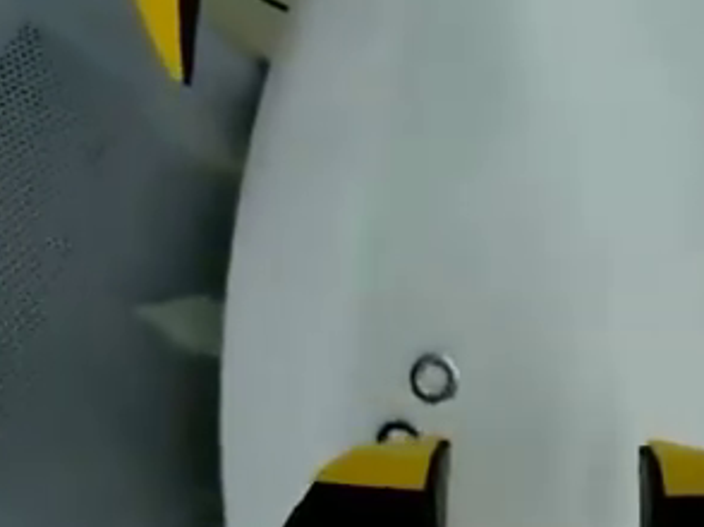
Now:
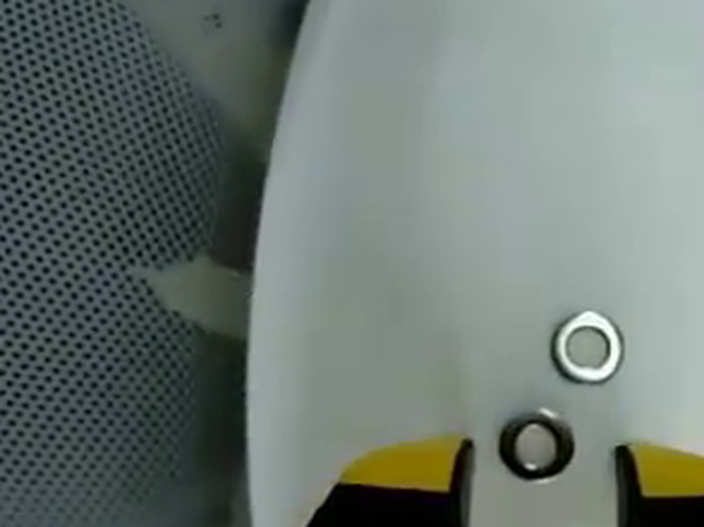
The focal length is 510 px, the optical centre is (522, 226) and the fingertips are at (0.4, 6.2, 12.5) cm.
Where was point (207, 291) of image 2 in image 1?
[189, 320]
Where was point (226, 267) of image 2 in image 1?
[205, 299]
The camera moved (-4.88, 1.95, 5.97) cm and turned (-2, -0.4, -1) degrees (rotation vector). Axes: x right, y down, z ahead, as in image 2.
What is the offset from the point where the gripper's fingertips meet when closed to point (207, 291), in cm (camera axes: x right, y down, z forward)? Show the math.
In image 1: (189, 320)
Lens distortion: too large to triangulate
Estimated depth: about 13.7 cm
Right of the camera: about -9.9 cm
Down from the camera: about 2.0 cm
Offset = (right, down, depth) - fingertips = (-9.9, 2.0, 13.7) - (0.4, 6.2, 12.5) = (-10.3, -4.2, 1.2) cm
Between the fingers? no
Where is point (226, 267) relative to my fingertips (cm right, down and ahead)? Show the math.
In image 1: (205, 299)
Lens distortion: too large to triangulate
Estimated depth: about 14.4 cm
Right of the camera: about -9.6 cm
Down from the camera: about 1.3 cm
Offset = (right, down, depth) - fingertips = (-9.6, 1.3, 14.4) - (0.4, 6.2, 12.5) = (-10.0, -4.9, 1.9) cm
Between the fingers? no
